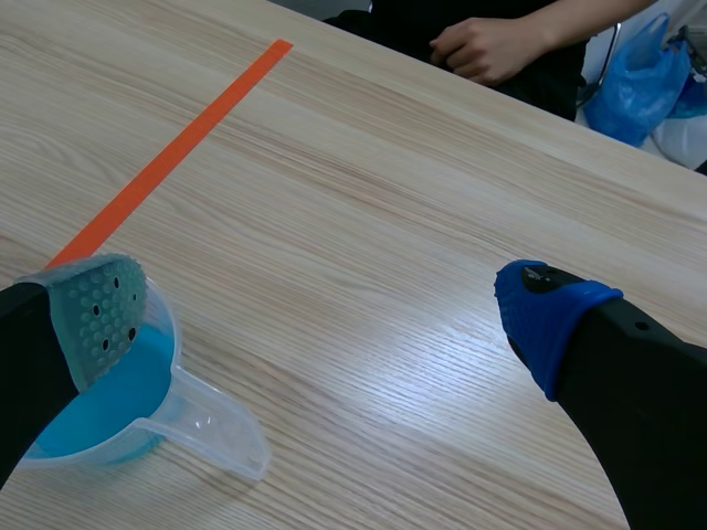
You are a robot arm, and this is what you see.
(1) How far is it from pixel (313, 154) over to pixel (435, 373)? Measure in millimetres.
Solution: 225
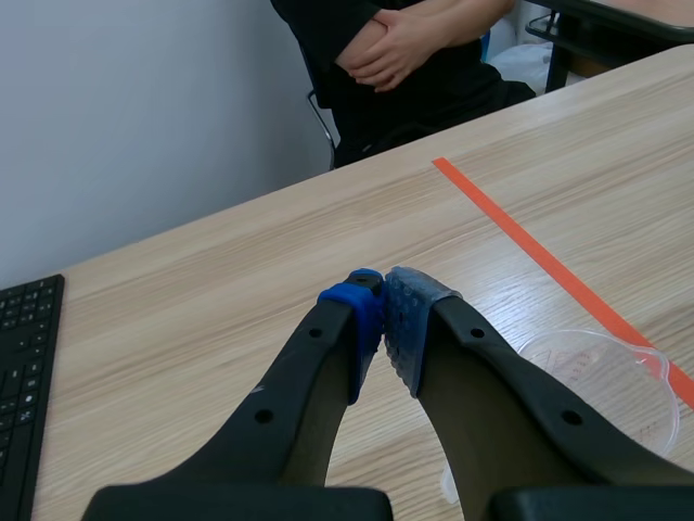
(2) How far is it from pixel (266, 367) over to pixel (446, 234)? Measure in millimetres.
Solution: 249
